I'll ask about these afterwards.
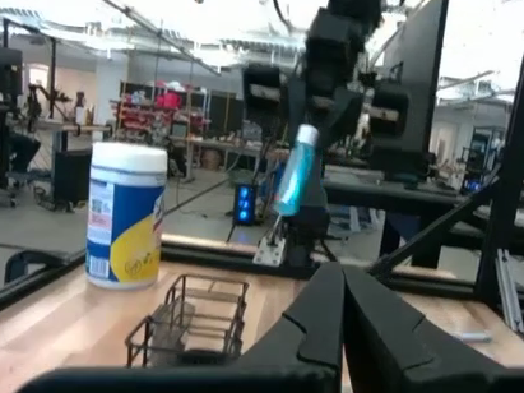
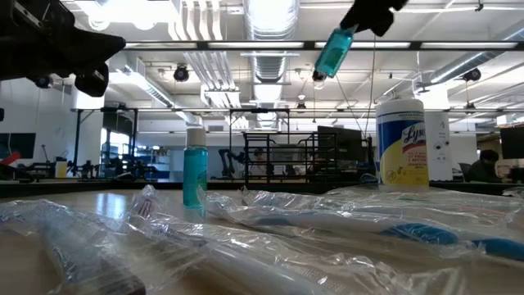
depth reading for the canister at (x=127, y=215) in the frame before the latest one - 16 inches
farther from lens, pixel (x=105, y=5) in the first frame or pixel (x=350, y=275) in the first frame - pixel (x=105, y=5) in the first frame
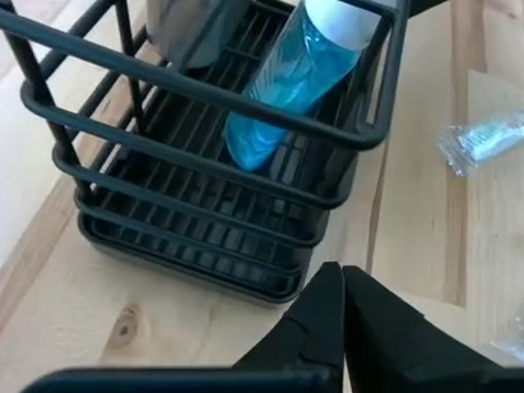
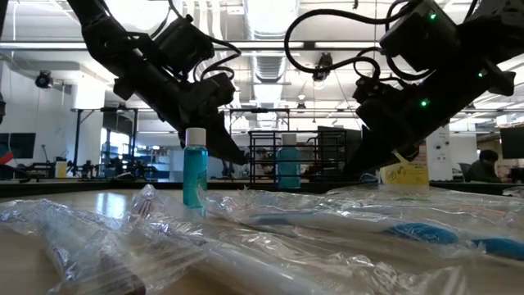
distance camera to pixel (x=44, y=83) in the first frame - 167 inches
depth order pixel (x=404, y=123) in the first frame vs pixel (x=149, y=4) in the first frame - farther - pixel (x=149, y=4) in the first frame
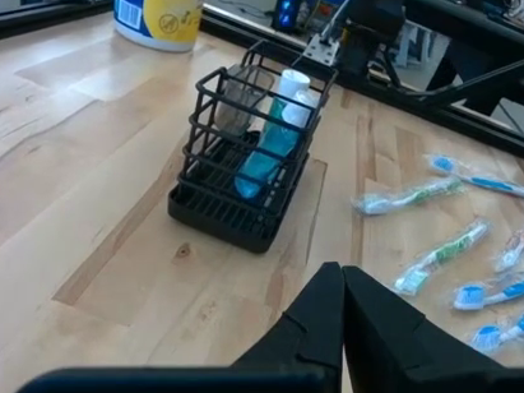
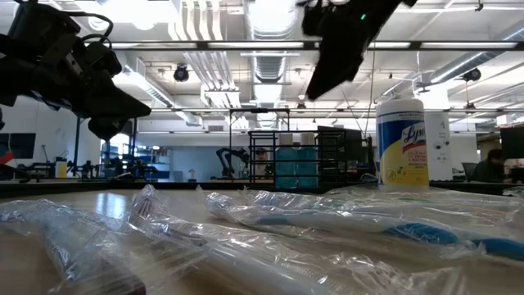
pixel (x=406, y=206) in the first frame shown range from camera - 26 inches
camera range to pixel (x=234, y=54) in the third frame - 8 inches
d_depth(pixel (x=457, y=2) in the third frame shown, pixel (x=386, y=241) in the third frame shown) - 4 inches
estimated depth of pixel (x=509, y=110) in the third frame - 8 inches
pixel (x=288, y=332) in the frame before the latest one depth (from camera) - 3 inches
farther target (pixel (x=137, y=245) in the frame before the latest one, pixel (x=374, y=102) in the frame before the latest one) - pixel (x=374, y=102) in the frame before the latest one
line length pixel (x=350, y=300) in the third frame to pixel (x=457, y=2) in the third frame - 10 inches
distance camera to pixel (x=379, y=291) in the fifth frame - 3 inches
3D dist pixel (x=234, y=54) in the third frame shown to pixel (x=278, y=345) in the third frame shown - 6 inches
